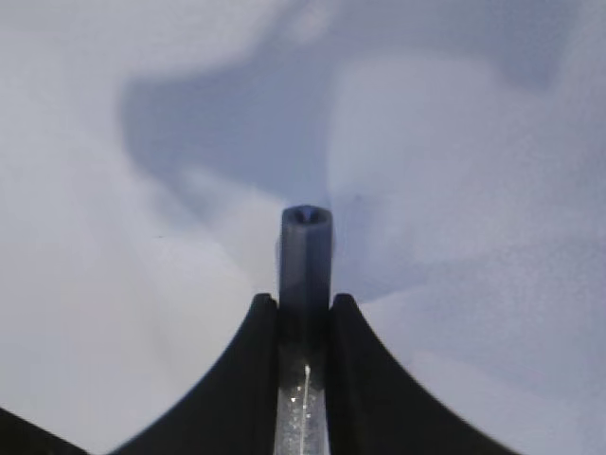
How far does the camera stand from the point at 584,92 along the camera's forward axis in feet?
0.324

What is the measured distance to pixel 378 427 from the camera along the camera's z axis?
0.065 meters

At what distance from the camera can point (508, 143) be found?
0.349 ft

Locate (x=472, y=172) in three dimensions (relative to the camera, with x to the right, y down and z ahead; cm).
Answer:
(4.0, -0.9, 11.1)

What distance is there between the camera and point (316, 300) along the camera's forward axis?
10.3cm

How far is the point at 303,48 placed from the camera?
0.102 metres

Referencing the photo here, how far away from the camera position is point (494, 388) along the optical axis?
146 millimetres

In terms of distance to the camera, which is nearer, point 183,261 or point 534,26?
point 534,26

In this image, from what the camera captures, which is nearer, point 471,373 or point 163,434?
point 163,434

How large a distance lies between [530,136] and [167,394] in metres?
0.147

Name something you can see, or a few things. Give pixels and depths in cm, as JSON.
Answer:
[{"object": "silver glue stick", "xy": [305, 276], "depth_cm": 10.1}]

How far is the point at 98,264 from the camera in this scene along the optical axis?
14.4cm

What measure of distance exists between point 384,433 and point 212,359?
0.106 m

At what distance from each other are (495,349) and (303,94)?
3.66 inches

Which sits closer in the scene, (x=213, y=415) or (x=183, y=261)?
(x=213, y=415)

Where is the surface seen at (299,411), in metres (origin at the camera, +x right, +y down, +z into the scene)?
(-0.001, 0.048, 0.111)

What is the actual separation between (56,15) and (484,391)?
15.7 centimetres

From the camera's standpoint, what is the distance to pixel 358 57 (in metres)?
0.102
